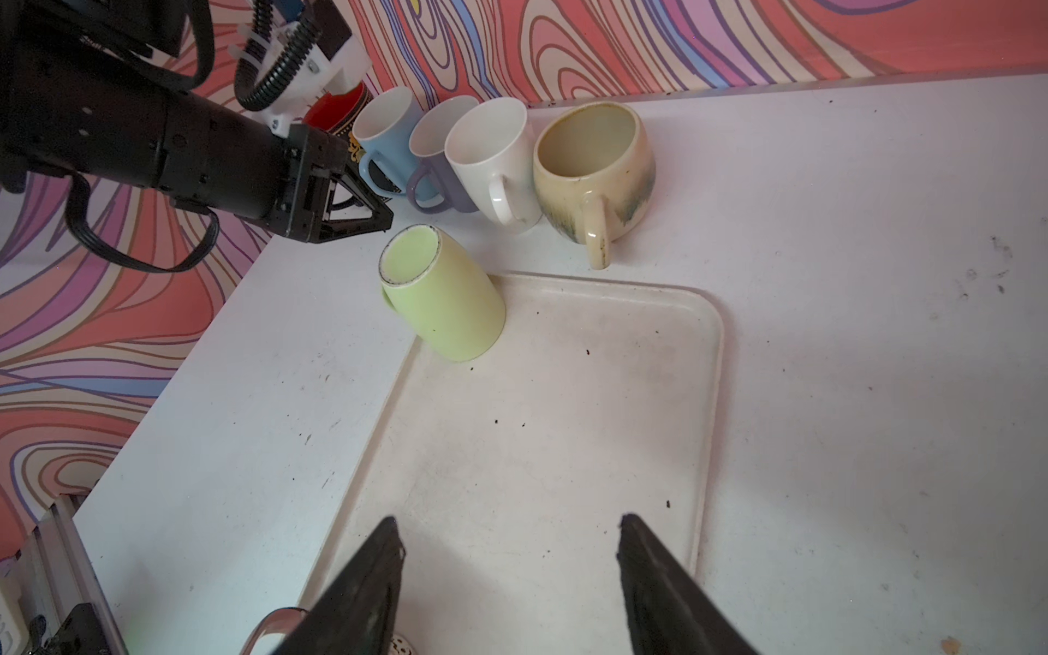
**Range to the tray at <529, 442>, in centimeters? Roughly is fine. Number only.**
29

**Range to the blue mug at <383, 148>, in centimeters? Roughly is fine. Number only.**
41

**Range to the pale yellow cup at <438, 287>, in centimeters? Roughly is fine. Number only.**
28

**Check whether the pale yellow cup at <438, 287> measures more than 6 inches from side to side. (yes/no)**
No

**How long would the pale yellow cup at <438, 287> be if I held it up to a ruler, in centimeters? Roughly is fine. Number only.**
12

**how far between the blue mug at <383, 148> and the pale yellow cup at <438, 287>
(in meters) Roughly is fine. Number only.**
0.23

